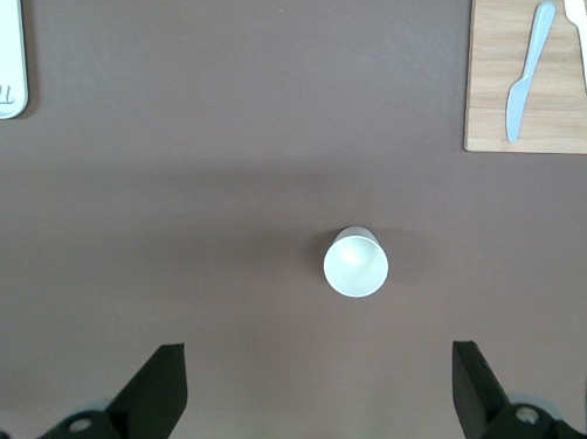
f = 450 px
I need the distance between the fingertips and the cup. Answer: 37.3cm.
